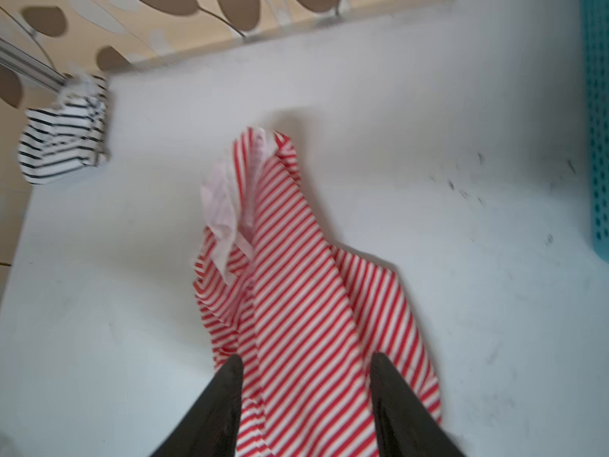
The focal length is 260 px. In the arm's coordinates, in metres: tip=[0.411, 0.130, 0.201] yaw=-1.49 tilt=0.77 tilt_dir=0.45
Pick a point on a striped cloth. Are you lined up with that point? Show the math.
Striped cloth: pixel (301, 307)
Going straight down, the gripper lands at: (359, 317)
Error right in the image ≈ -0.056 m
Error up in the image ≈ 0.011 m
Image right, in the arm's axes = (cos(yaw), sin(yaw)) = (cos(-1.49), sin(-1.49)) = (0.081, -0.997)
Image up, in the arm's axes = (-sin(yaw), cos(yaw)) = (0.997, 0.081)
Move = error right * image right + error up * image up = -0.056 * (0.081, -0.997) + 0.011 * (0.997, 0.081) = (0.006, 0.057) m
New position = tip + move = (0.411, 0.130) + (0.006, 0.057) = (0.417, 0.187) m
Length of the move = sqrt(0.006^2 + 0.057^2) = 0.057 m
Lined up (within 0.02 m)? 0.057 >= 0.02, so no
